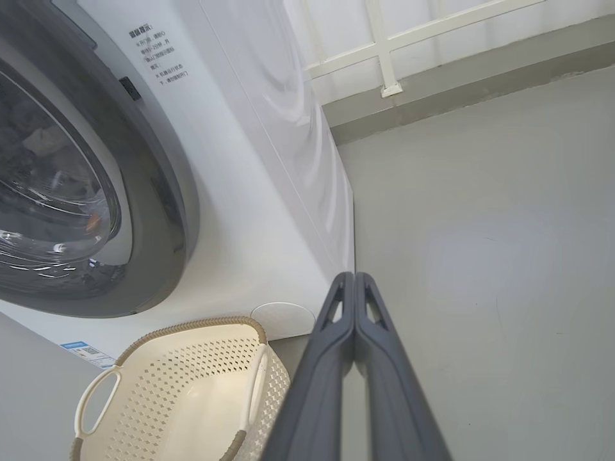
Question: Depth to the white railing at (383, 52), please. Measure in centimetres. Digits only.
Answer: 89.2

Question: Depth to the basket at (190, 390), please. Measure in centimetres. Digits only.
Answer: 57.7

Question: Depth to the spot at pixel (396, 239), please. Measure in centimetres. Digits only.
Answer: 62.8

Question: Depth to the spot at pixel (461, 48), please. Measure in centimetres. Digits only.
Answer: 92.4

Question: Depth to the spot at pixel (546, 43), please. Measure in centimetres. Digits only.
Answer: 83.9

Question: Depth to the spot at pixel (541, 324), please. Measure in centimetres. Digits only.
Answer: 39.5

